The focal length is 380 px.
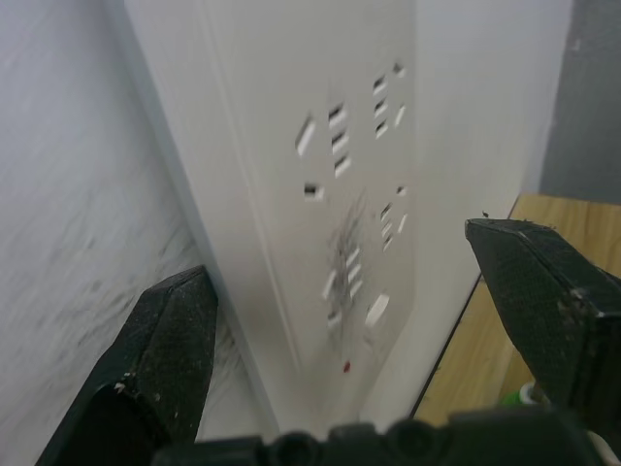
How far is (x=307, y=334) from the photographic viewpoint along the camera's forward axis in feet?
0.379

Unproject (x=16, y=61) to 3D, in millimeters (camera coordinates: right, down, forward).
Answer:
(-52, -30, 66)

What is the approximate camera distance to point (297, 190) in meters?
0.096

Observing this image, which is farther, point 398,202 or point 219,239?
point 398,202

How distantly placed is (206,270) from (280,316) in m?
0.025

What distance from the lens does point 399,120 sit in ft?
0.432

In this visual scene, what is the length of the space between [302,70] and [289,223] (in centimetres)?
3.7

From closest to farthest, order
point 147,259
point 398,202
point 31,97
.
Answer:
point 31,97, point 147,259, point 398,202

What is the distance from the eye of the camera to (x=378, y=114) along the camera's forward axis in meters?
0.120

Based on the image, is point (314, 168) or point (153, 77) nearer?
point (153, 77)

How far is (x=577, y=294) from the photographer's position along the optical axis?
6.3 cm

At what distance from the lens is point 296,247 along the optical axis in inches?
4.02

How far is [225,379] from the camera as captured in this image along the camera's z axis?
4.27 inches

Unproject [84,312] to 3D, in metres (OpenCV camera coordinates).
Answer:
(-0.052, 0.018, 0.085)

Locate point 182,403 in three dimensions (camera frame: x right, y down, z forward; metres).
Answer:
(-0.025, 0.033, 0.073)

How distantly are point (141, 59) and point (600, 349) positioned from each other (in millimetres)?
94

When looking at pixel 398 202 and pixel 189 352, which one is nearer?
pixel 189 352

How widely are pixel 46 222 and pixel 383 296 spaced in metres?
0.120

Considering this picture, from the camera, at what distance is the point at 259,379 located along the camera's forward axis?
110 mm

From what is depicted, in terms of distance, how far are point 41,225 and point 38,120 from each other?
0.067 feet

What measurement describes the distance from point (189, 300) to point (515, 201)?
42.4 cm

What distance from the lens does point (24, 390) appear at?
7.9 cm

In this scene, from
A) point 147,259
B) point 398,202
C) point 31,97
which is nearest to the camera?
point 31,97
